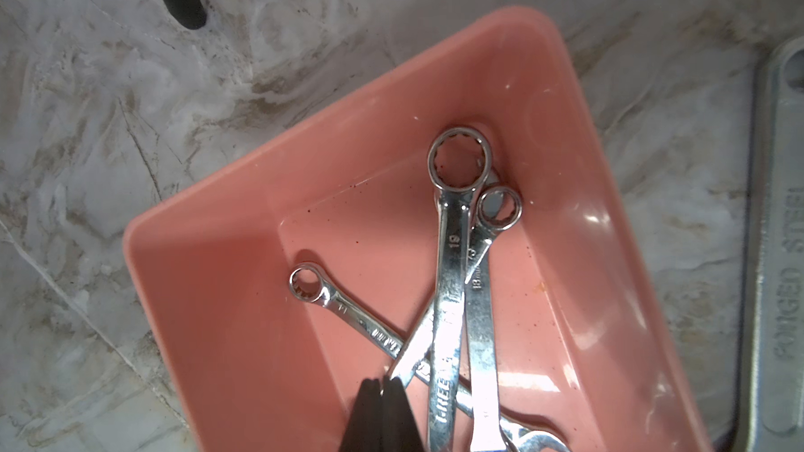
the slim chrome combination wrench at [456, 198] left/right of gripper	Right.
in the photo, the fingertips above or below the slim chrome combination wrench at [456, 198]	Below.
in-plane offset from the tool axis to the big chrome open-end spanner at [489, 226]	Right by 2.0 in, up by 0.8 in.
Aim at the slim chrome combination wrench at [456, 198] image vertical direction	Up.
